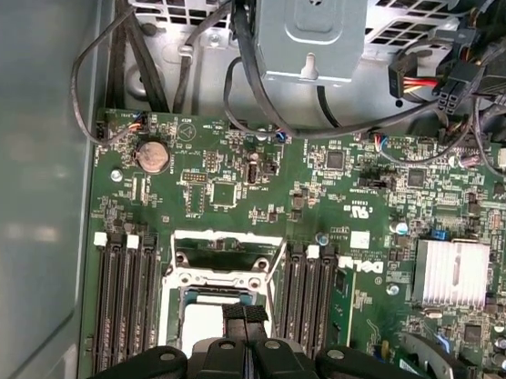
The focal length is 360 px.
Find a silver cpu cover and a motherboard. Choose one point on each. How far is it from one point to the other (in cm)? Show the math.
Silver cpu cover: at (450, 269), depth ≈ 23.7 cm
Motherboard: at (361, 251), depth ≈ 24.8 cm
Difference across the image ≈ 5.7 cm
Depth difference = 24.8 − 23.7 = 1.1 cm
Distance = √(difference across the image² + depth difference²) = √(5.7² + 1.1²) = 5.8 cm
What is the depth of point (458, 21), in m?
0.206
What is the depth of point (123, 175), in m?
0.241
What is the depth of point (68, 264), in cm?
21.9
